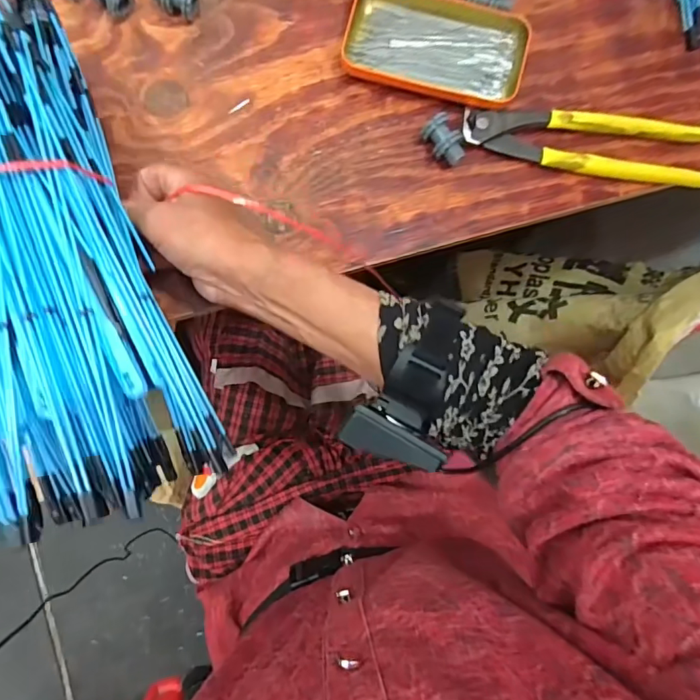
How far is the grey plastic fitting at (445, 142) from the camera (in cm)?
38.2
